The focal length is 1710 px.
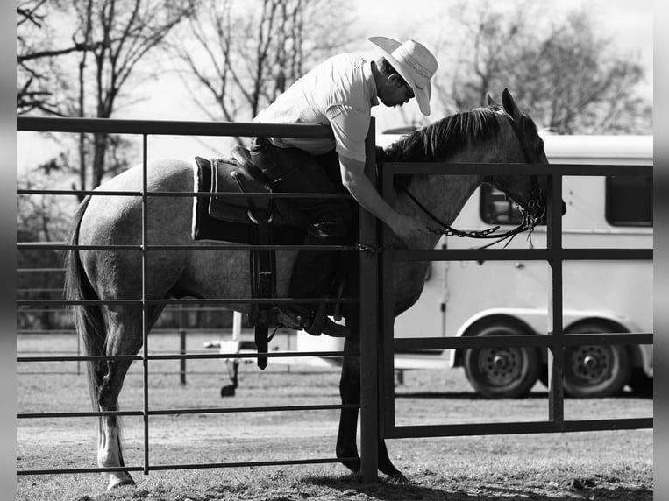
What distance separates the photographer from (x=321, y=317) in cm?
884

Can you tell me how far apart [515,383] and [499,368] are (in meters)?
0.35

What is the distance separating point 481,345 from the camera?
8633mm

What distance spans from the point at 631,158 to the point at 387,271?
502 inches

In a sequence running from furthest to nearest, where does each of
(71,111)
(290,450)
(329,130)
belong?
(71,111) > (290,450) > (329,130)

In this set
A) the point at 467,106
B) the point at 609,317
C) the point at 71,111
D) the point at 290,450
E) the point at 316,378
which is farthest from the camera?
the point at 467,106

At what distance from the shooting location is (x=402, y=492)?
8266 millimetres

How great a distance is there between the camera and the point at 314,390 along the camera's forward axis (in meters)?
22.7

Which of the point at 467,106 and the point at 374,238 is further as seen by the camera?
the point at 467,106

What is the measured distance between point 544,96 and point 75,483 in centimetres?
4317

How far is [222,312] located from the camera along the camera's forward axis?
124 ft

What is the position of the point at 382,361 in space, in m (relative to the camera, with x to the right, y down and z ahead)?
(0.24, 0.55, 8.43)

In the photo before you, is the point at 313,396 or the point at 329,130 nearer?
the point at 329,130

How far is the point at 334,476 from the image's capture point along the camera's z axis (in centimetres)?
889

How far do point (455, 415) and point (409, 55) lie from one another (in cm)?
1010

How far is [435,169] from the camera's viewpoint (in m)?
8.56

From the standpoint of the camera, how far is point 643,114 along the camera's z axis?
51.9 m

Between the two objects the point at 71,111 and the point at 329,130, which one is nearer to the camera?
the point at 329,130

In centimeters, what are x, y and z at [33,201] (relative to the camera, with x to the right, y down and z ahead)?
(-621, -102, 3525)

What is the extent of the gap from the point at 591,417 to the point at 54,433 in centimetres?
603

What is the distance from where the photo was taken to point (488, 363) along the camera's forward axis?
69.3 feet

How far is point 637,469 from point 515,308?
11.0m

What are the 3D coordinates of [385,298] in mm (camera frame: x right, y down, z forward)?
(251, 236, 8437)
